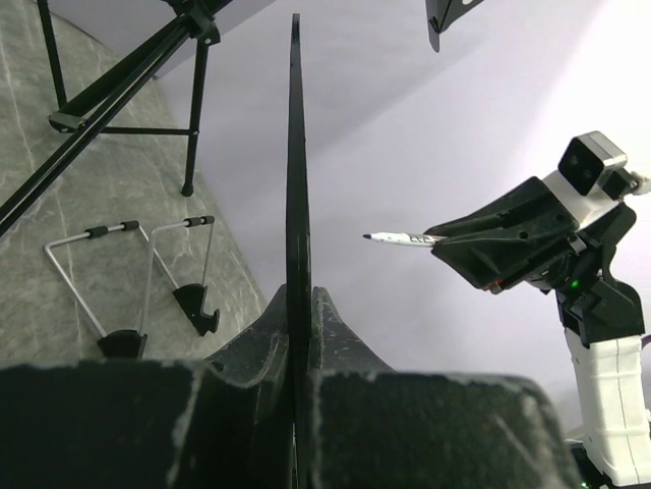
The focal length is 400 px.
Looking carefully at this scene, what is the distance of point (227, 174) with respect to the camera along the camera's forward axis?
82.0 centimetres

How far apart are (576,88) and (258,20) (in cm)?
61.5

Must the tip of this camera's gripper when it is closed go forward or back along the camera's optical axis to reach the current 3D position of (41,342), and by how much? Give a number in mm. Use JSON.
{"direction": "forward", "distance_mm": 171}

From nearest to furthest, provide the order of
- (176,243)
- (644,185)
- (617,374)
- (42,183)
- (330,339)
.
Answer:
(330,339)
(42,183)
(644,185)
(617,374)
(176,243)

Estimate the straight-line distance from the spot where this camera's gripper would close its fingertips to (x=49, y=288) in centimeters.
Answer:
31.3

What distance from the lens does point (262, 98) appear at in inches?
31.46

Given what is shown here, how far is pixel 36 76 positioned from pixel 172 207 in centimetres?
23.2

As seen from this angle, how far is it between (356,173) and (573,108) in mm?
411

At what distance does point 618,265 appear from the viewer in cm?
72.3

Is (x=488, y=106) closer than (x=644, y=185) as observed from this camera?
No

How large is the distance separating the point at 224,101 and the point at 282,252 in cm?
33.0

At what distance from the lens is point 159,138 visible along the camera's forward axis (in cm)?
69.1

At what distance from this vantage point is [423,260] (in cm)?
77.6

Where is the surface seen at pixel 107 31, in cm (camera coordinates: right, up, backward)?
(-36.9, 36.7, -67.0)

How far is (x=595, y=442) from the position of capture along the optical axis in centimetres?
46.2

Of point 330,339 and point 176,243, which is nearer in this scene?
point 330,339

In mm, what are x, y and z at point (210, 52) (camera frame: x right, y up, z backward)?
(-232, 396, -806)

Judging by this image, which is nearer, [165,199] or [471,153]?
[165,199]

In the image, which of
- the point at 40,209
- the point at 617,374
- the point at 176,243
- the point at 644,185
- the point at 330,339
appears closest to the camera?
the point at 330,339

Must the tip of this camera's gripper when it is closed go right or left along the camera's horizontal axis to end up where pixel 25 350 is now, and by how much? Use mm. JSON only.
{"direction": "left", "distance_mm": 226}

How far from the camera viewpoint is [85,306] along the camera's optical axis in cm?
37.5

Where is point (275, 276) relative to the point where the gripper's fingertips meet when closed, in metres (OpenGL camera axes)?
(-0.094, -0.043, -0.669)

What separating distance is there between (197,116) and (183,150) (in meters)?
0.259

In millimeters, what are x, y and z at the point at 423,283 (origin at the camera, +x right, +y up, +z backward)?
(195, -72, -779)

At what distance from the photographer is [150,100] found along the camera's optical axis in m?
0.736

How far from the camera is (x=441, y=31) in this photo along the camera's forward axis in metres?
0.505

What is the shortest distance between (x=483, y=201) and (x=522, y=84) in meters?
0.224
